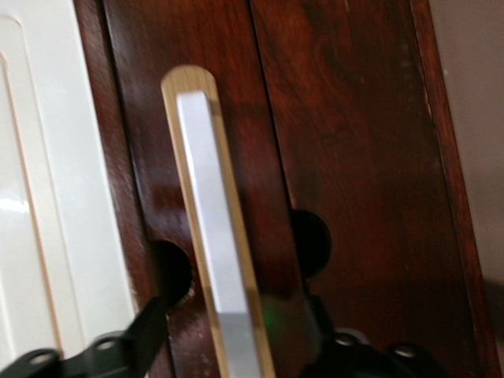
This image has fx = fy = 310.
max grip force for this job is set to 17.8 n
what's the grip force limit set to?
17.8 n

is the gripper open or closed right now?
it looks open, with its two black fingers spread apart.

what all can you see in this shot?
dark reddish-brown wood with two dark round holes, a long tan strip with a white bar on it, a white panel on the left, and black gripper fingers at the bottom.

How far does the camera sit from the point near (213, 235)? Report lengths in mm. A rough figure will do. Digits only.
140

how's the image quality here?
it's fairly dim and a bit soft and grainy.

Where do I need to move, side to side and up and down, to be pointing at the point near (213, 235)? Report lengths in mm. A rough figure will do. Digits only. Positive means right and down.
-7, -36

